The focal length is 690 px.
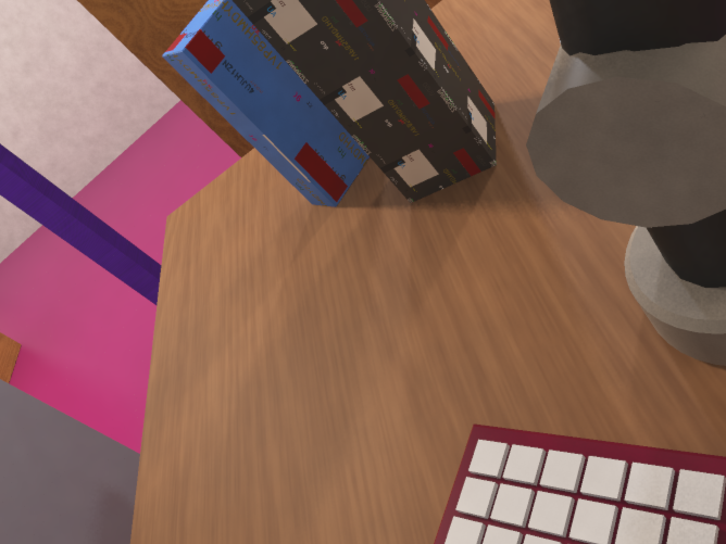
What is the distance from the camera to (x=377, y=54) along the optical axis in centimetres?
42.4

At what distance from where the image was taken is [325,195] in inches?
22.46

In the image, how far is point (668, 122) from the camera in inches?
8.12

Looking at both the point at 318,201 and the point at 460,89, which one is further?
the point at 318,201

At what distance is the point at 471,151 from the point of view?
1.552 feet

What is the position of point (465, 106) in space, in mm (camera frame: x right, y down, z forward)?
(69, -111, 466)

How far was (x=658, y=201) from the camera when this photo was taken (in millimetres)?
237

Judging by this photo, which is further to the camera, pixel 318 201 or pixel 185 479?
pixel 318 201

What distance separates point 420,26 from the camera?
44.4 cm

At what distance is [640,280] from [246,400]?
294 millimetres

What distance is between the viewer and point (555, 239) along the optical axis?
405 mm

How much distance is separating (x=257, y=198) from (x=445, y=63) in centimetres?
28.0

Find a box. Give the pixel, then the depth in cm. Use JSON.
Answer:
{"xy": [265, 99], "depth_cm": 52.5}

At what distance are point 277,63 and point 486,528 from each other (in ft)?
1.21

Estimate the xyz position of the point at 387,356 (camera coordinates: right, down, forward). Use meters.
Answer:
(0.015, 0.053, 0.434)

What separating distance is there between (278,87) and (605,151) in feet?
1.15

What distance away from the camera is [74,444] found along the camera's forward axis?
96.3 centimetres
